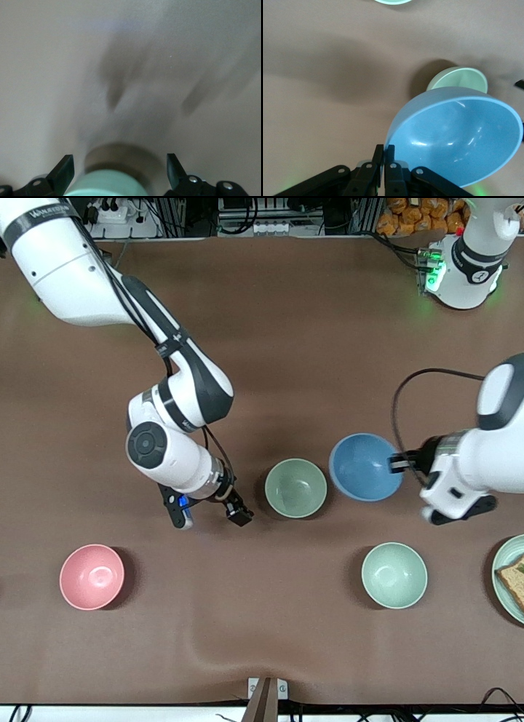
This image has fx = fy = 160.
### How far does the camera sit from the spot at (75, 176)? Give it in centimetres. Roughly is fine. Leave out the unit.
26

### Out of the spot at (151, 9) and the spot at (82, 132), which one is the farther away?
spot at (82, 132)

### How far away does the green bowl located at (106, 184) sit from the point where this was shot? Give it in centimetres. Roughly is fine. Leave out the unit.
19

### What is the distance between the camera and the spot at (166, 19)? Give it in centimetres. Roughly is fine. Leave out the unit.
15

